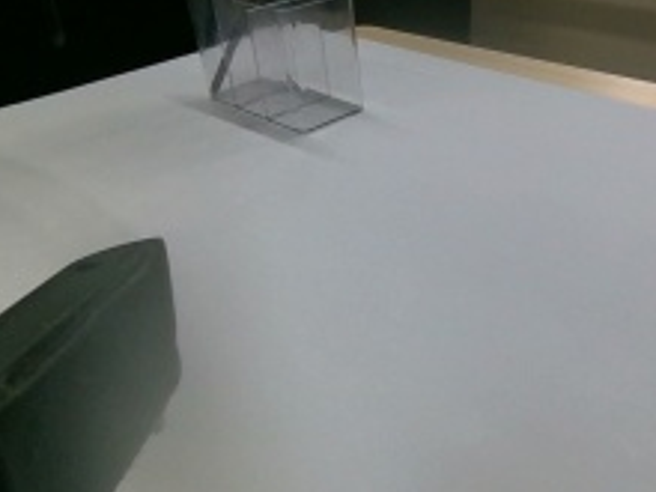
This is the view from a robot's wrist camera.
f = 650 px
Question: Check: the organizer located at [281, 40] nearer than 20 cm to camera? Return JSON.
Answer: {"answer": false}

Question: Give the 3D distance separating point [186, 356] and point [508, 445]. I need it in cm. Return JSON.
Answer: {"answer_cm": 13.5}

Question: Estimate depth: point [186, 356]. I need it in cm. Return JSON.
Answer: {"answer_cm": 27.8}

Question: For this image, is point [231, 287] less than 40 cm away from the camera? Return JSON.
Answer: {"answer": true}

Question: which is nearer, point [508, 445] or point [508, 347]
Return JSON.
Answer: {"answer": "point [508, 445]"}

